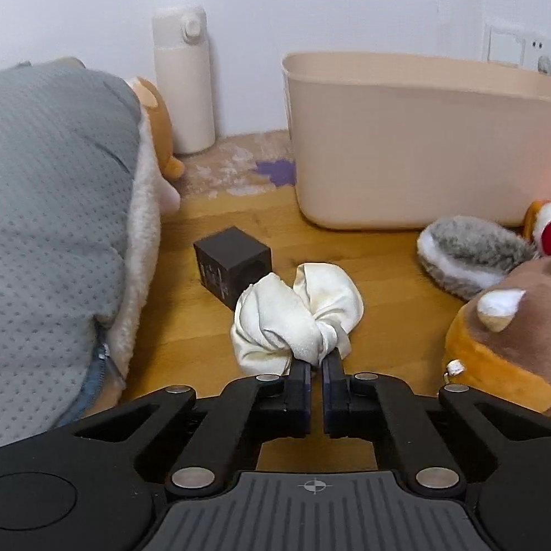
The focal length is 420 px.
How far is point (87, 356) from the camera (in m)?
0.150
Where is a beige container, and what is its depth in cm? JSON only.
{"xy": [444, 145], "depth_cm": 27.0}
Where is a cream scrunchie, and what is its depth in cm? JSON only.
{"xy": [297, 325], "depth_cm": 13.3}
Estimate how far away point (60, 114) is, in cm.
18.3
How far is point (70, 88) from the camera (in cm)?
20.3
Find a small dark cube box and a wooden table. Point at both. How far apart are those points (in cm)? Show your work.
Small dark cube box: pixel (231, 267), depth ≈ 23.0 cm
Wooden table: pixel (372, 284), depth ≈ 26.9 cm
Gap in the image plane ≈ 8.5 cm
Depth gap = 26.9 − 23.0 = 3.9 cm
Distance = √(gap in the image plane² + depth gap²) = √(8.5² + 3.9²) = 9.4 cm
